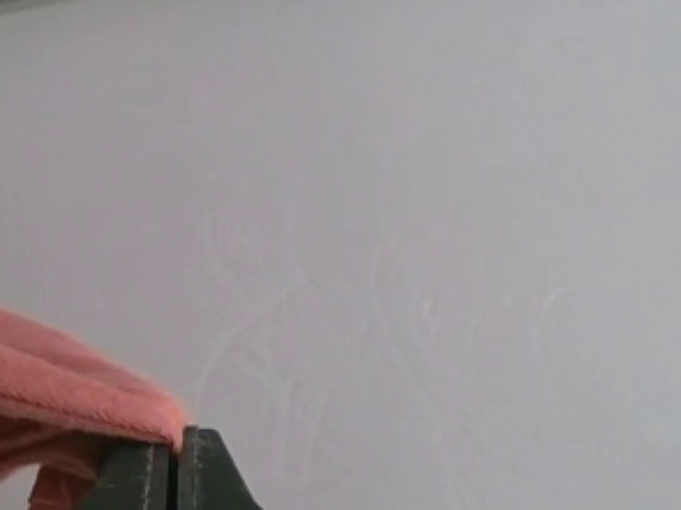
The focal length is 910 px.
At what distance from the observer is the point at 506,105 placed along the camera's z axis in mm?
417

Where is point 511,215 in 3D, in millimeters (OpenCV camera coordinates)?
(70, -16, 399)

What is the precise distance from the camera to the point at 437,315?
15.28 inches

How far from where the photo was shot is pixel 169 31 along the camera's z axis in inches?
17.61

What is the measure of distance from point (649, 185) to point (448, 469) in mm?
143

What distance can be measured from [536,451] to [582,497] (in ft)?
0.078

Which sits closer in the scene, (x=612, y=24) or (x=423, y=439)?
(x=423, y=439)

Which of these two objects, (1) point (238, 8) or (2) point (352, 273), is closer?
(2) point (352, 273)

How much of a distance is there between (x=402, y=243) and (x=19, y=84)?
211 mm

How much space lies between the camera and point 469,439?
370 mm

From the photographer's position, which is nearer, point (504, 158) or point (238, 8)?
point (504, 158)

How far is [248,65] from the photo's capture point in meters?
0.437

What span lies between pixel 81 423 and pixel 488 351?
0.892 feet

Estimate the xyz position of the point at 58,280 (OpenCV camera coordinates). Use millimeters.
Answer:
(-131, 11, 410)

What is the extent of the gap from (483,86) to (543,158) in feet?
0.140

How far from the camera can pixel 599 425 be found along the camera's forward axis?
0.367 meters

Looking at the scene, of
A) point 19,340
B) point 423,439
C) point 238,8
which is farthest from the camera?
point 238,8

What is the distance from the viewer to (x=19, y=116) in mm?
441

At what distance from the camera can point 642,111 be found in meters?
0.409

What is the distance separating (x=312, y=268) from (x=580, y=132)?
0.126m

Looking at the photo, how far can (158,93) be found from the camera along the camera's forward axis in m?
0.437

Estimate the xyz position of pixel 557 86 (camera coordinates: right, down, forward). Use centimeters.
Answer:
(9.2, -7.2, 41.7)

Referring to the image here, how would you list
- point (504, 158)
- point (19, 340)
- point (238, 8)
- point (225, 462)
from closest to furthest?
point (225, 462)
point (19, 340)
point (504, 158)
point (238, 8)
